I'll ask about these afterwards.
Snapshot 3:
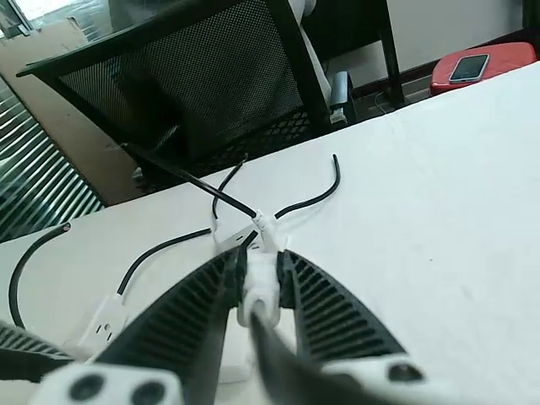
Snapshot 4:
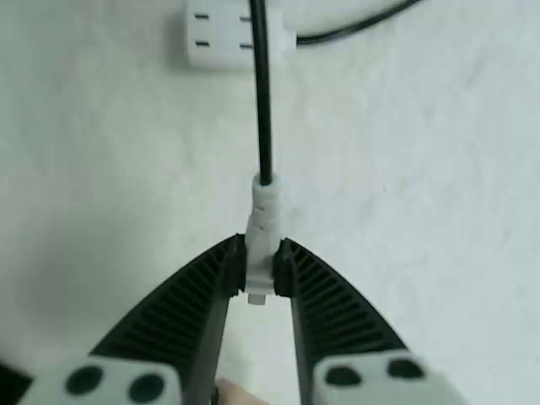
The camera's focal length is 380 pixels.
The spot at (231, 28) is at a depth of 19 cm.
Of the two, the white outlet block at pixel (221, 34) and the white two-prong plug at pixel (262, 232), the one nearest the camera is the white two-prong plug.
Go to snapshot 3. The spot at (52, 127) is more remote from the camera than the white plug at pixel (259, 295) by 82 cm.
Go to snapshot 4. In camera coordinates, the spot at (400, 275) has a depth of 24 cm.
